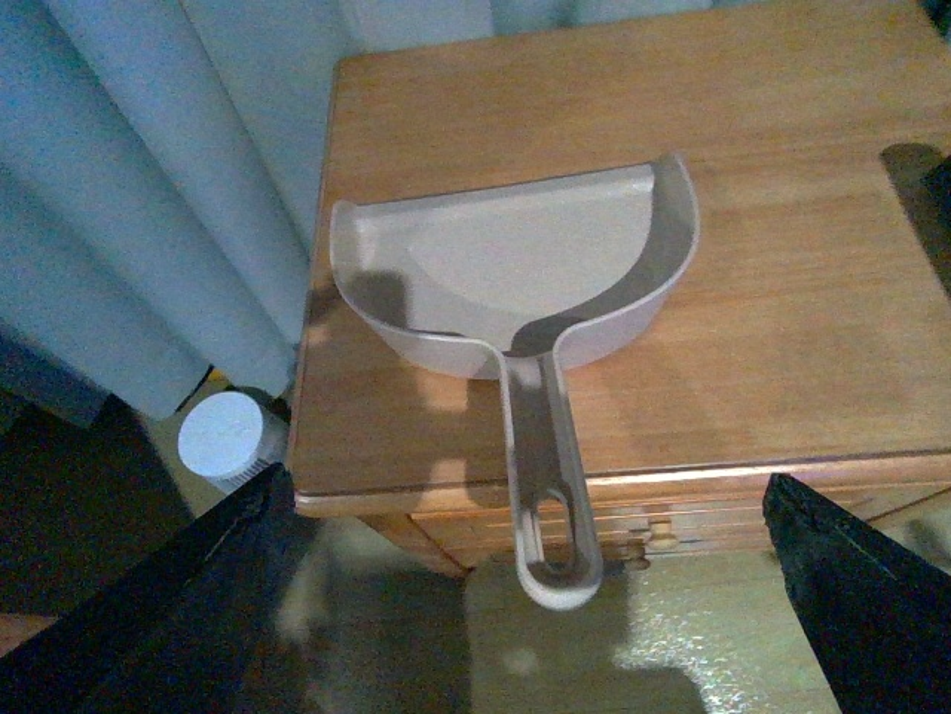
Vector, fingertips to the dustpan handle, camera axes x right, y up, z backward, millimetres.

[21, -23, -145]

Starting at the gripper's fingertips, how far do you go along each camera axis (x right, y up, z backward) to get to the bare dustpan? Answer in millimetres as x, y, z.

[18, 74, -282]

